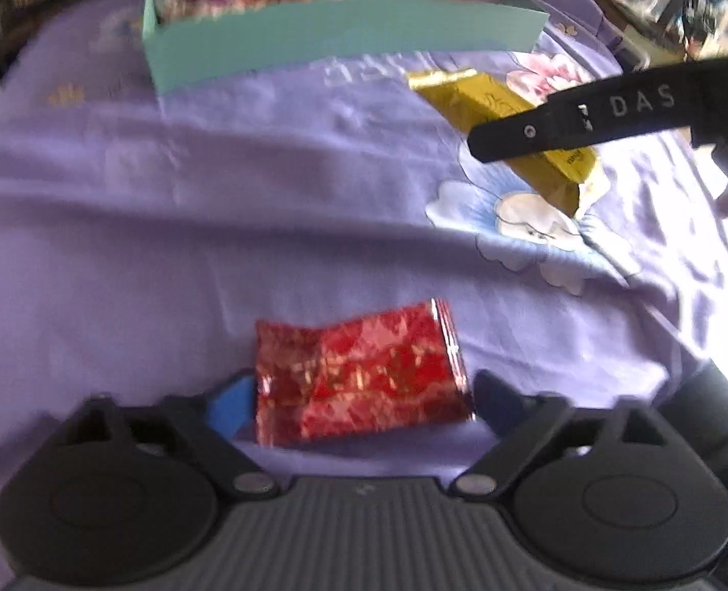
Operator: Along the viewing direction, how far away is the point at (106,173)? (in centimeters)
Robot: 18.7 centimeters
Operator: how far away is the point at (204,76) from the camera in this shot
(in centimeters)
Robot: 23.0 centimeters
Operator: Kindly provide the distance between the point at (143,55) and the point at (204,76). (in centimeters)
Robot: 9.6 centimeters
